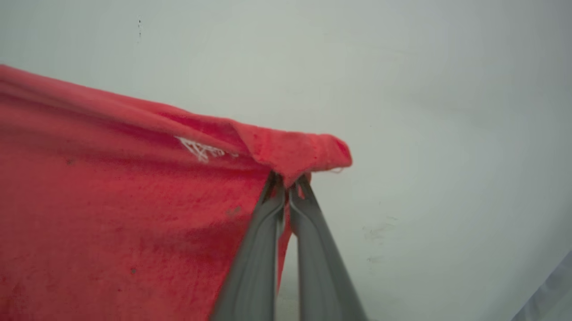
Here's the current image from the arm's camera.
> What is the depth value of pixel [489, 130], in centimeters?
47.0 cm.
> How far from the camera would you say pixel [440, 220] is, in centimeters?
That's 55.1 cm.
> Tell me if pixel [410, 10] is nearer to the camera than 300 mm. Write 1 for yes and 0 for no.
0
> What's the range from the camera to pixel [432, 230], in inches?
Estimated at 22.1 in.
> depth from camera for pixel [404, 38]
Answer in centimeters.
Close to 43.2 cm.
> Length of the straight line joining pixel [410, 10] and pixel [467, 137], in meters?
roughly 0.301 m
